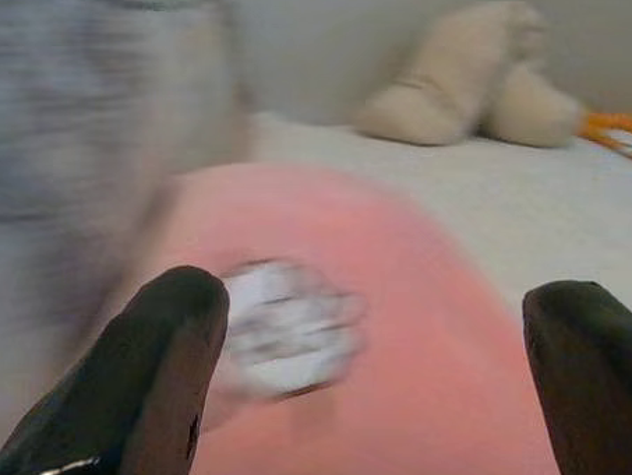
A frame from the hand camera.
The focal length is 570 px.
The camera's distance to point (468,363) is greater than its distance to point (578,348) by 18.6 centimeters.
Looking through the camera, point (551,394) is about 9.3 centimeters away.
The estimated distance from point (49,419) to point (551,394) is 7.5 centimeters.
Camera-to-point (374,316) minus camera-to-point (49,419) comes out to 21.4 centimeters.
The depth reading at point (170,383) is 7.2 centimeters.
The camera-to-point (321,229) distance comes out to 32.8 centimeters.
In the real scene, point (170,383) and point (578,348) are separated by 5.7 centimeters, point to point.
